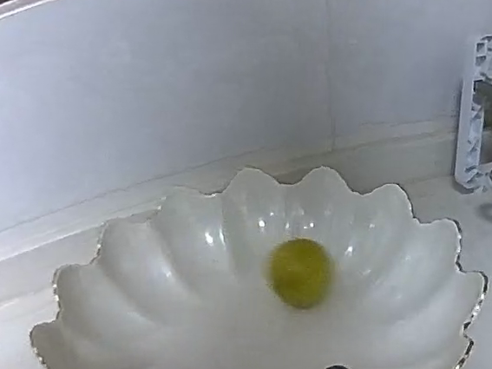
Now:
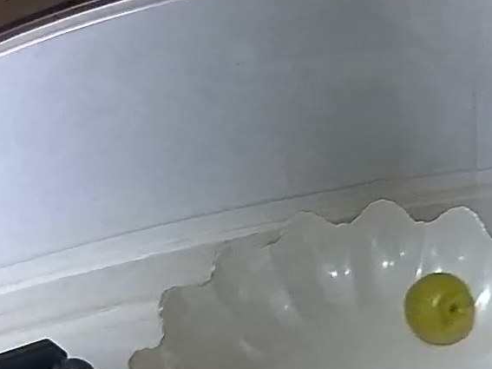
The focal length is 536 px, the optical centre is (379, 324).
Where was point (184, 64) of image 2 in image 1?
[62, 59]
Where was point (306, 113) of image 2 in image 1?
[176, 95]
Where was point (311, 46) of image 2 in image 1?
[177, 32]
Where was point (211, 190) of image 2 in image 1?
[92, 176]
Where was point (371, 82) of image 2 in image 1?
[235, 62]
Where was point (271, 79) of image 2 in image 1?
[142, 66]
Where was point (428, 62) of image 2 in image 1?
[286, 39]
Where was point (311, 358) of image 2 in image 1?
[197, 319]
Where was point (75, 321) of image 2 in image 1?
out of view
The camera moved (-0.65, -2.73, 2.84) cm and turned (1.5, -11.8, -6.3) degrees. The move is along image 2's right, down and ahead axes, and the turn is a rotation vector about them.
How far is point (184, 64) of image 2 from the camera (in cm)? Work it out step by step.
In image 1: (62, 59)
Lens distortion: too large to triangulate
Depth by eye ≈ 34.8 cm
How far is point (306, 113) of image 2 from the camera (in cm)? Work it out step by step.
In image 1: (176, 95)
Lens distortion: too large to triangulate
Depth by eye ≈ 39.9 cm
